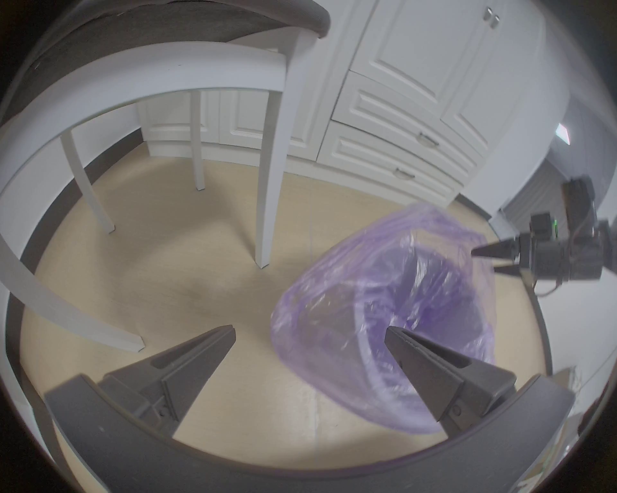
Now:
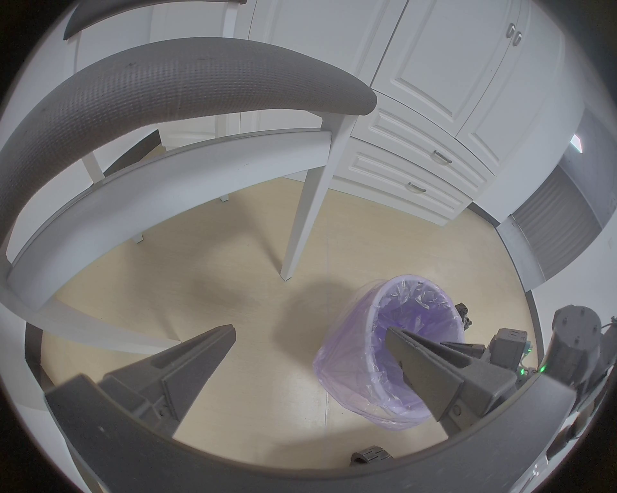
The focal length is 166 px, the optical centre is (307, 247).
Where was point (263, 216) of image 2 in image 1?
[240, 203]
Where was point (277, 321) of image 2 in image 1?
[251, 314]
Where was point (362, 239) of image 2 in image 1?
[350, 226]
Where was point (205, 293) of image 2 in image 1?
[171, 283]
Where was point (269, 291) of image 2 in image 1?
[242, 280]
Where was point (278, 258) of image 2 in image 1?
[254, 245]
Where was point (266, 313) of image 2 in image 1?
[238, 305]
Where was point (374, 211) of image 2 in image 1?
[362, 199]
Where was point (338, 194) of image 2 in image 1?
[322, 183]
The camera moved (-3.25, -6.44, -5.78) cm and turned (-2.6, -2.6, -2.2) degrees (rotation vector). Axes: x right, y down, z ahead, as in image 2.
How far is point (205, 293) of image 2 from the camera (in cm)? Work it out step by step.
In image 1: (171, 283)
Lens distortion: too large to triangulate
Depth ≈ 38.2 cm
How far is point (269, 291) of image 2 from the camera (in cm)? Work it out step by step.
In image 1: (242, 280)
Lens distortion: small
Without the rotation = (242, 280) rotated by (2.6, 2.6, 2.2) degrees = (250, 269)
Shift in y = 269 − 291 = -22 px
Pixels from centre = 269 − 247 = 22 px
Depth = (focal length × move down − pixels from centre × move ahead) / shift = (166 × (-6.44) − 22 × (-5.78)) / (-22) = (-1069.04 − (-127.16)) / (-22) = -941.88 / (-22) = 42.8 cm
